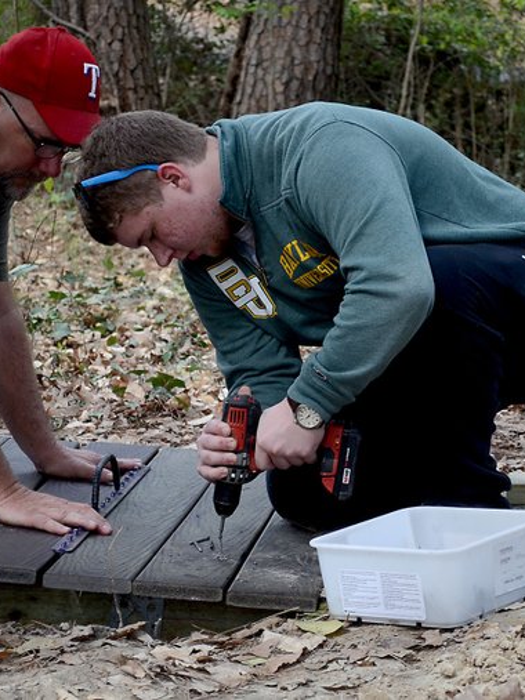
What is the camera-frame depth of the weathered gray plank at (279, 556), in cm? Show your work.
Edge pixels: (275, 514), (275, 610)
Actual size across the line of sight ≈ 26.0 cm
Apparent size = 610 - 514 = 96 px
Focal length ≈ 1210 px
Depth = focal length × actual size / apparent size = 1210 × 26.0 / 96 = 327.7 cm
